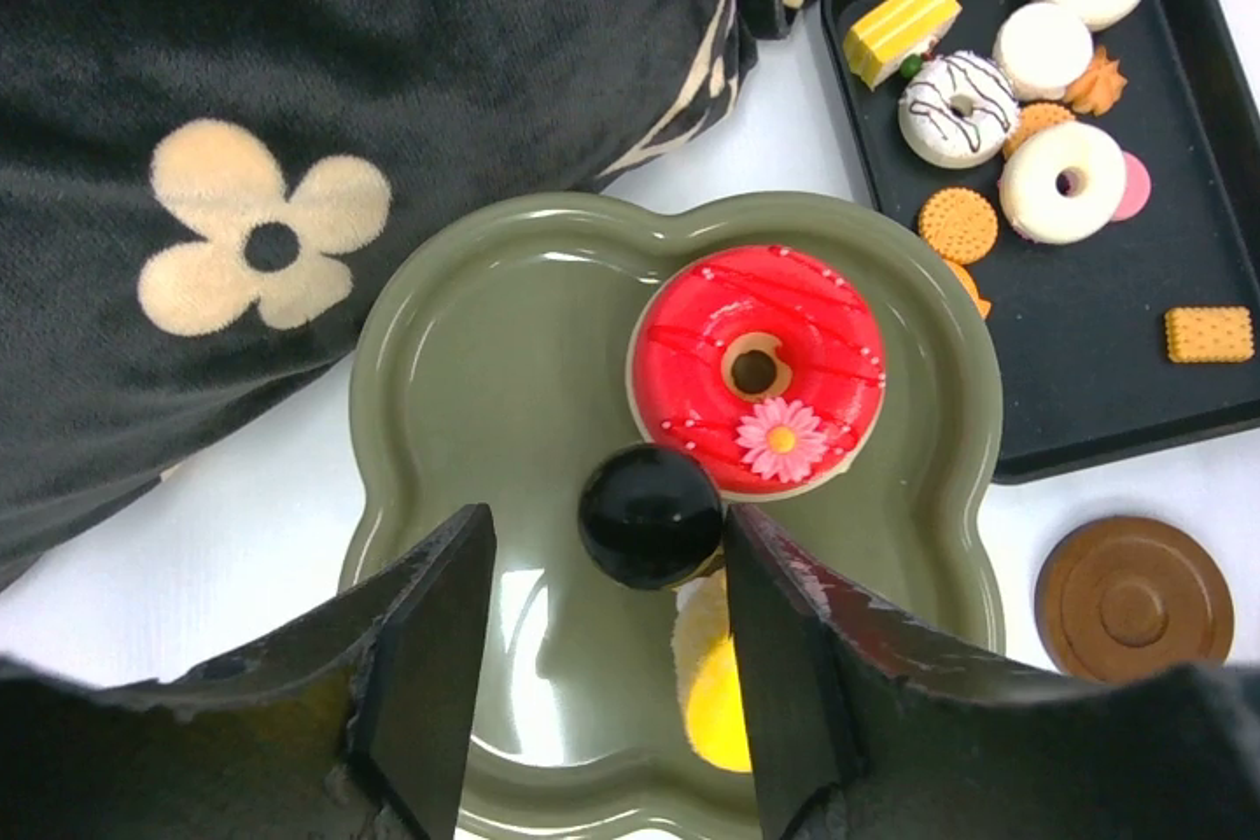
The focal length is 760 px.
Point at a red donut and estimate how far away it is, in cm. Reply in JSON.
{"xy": [756, 345], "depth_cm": 19.3}
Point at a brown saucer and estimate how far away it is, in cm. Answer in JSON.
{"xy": [1133, 608], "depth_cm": 43.7}
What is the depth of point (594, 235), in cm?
21.7
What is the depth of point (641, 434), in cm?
21.6
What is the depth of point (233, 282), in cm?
29.7
